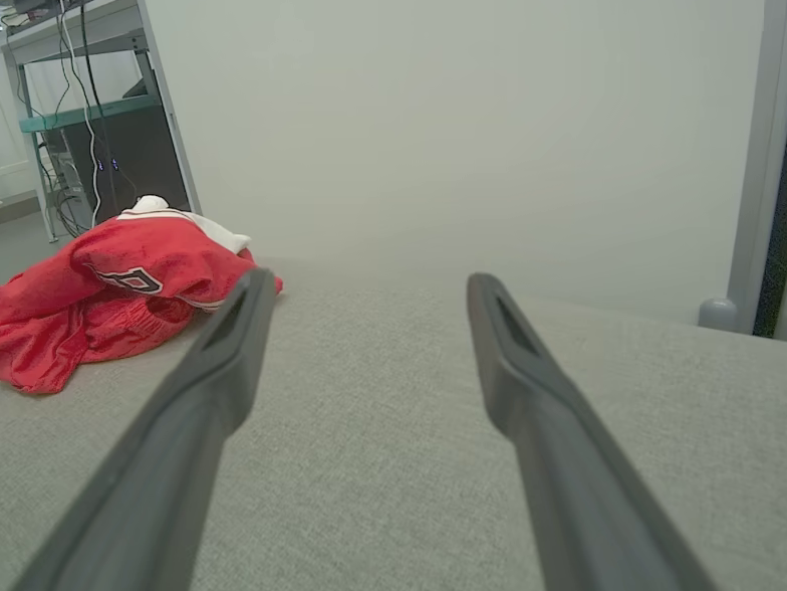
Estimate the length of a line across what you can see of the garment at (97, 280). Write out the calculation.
Real span ≈ 10.4 cm
Edge pixels: (72, 240), (142, 353)
Apparent span = √((142 − 72)² + (353 − 240)²) = 133 px
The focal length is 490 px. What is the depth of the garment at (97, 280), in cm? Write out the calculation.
Distance from the camera = focal length × real span / apparent span = 490 × 10.4 / 133 = 38.3 cm
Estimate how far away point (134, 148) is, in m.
2.003
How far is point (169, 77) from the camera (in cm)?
98.2
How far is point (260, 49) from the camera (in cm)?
83.2
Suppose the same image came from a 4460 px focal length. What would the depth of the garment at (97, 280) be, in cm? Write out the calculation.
Distance from the camera = focal length × real span / apparent span = 4460 × 10.4 / 133 = 348.8 cm
